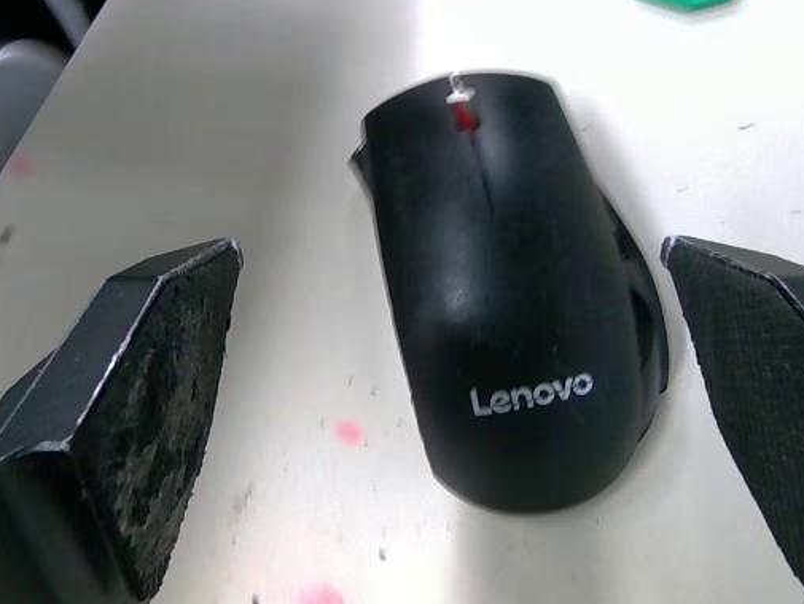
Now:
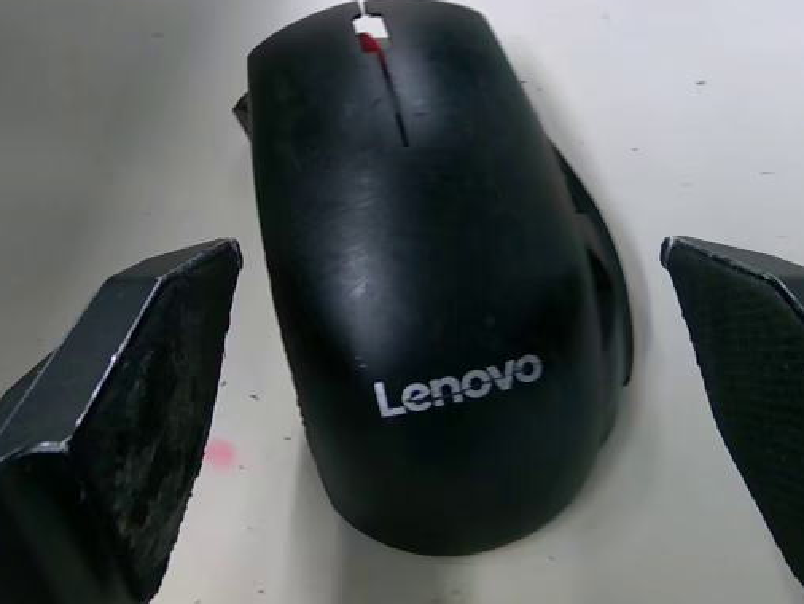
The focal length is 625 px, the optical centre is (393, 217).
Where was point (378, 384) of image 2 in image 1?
[472, 391]
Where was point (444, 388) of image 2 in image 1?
[521, 396]
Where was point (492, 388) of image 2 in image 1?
[556, 397]
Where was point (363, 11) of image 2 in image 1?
[454, 88]
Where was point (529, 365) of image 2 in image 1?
[583, 382]
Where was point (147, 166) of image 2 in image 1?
[283, 207]
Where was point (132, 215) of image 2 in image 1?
[275, 247]
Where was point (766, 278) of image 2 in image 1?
on the gripper
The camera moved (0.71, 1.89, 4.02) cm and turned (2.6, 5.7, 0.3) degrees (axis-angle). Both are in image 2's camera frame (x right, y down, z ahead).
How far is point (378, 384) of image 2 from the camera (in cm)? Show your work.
Same point in image 1: (472, 391)
Lens distortion: small
Without the rotation = (472, 391) rotated by (-2.6, -5.7, -0.3) degrees = (411, 420)
Shift in y = 420 - 384 = 36 px
Pixels from centre = 420 - 217 = 203 px
Depth = (focal length * move down - pixels from centre * move ahead) / shift = (625 * 1.89 - 203 * 4.02) / 36 = (1181.25 - 816.06) / 36 = 365.19 / 36 = 10.1 cm
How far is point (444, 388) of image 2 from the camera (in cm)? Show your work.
Same point in image 1: (521, 396)
Lens distortion: small
Without the rotation = (521, 396) rotated by (-2.6, -5.7, -0.3) degrees = (460, 424)
Shift in y = 424 - 388 = 36 px
Pixels from centre = 424 - 217 = 207 px
Depth = (focal length * move down - pixels from centre * move ahead) / shift = (625 * 1.89 - 207 * 4.02) / 36 = (1181.25 - 832.14) / 36 = 349.11 / 36 = 9.7 cm
